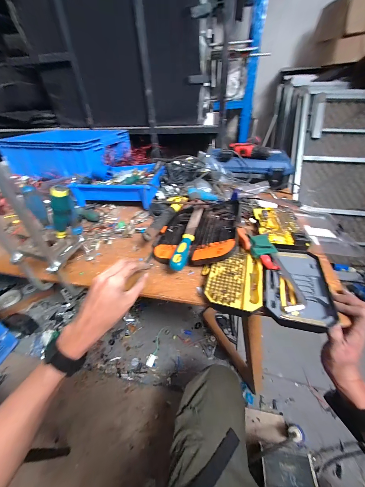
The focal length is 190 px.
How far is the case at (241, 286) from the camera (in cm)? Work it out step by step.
Edges: (203, 288), (338, 316)
Physical size ≈ 28.3 cm
Size in the image = √((338 − 203)² + (316 − 288)²) = 138 px
Depth = focal length × physical size ÷ size in the image = 190 × 28.3 ÷ 138 = 39.0 cm
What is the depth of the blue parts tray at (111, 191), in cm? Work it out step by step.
Edges: (70, 184), (158, 189)
Physical size ≈ 32.9 cm
Size in the image = √((158 − 70)² + (189 − 184)²) = 88 px
Depth = focal length × physical size ÷ size in the image = 190 × 32.9 ÷ 88 = 71.0 cm
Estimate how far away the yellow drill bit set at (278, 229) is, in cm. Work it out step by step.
Edges: (257, 232), (310, 240)
Physical size ≈ 14.6 cm
Size in the image = √((310 − 257)² + (240 − 232)²) = 54 px
Depth = focal length × physical size ÷ size in the image = 190 × 14.6 ÷ 54 = 51.4 cm
